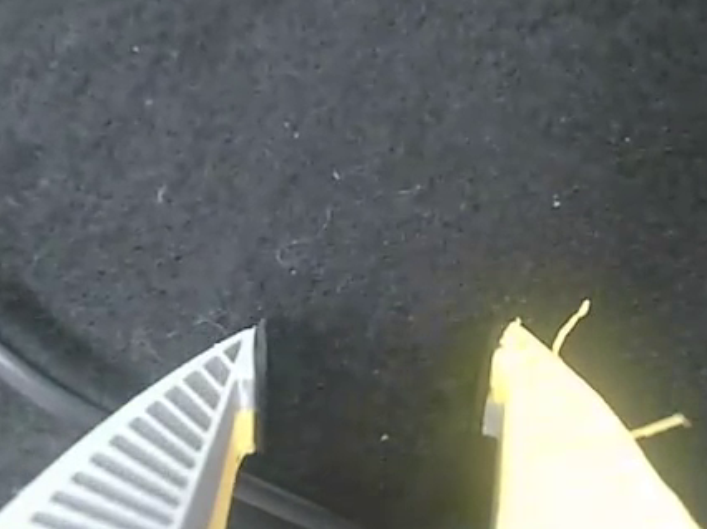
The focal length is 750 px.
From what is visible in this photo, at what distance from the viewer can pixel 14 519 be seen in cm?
8.0

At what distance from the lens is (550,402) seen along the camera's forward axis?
0.101 meters

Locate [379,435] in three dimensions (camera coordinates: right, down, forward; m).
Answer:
(0.004, 0.029, 0.128)

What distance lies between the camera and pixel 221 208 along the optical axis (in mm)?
120

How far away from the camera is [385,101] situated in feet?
0.392

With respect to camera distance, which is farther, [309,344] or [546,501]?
[309,344]

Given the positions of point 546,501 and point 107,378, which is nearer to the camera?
point 546,501

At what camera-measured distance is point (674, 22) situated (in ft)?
0.396

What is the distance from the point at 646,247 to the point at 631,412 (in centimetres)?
2.8

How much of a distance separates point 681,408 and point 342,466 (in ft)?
0.192

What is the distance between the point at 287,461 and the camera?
12.8 cm

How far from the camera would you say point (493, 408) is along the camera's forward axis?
10.9 centimetres

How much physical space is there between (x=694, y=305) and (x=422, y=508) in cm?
5.7

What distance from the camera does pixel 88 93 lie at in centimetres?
11.6

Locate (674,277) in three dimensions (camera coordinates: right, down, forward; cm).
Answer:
(5.3, 0.2, 12.8)

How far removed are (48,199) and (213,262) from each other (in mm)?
27

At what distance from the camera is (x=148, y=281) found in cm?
12.1

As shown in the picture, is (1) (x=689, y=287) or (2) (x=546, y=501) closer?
(2) (x=546, y=501)

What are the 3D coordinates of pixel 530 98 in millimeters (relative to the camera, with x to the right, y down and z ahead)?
(28, -27, 121)

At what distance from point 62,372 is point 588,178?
3.59 inches

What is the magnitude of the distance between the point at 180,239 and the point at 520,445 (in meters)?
0.061
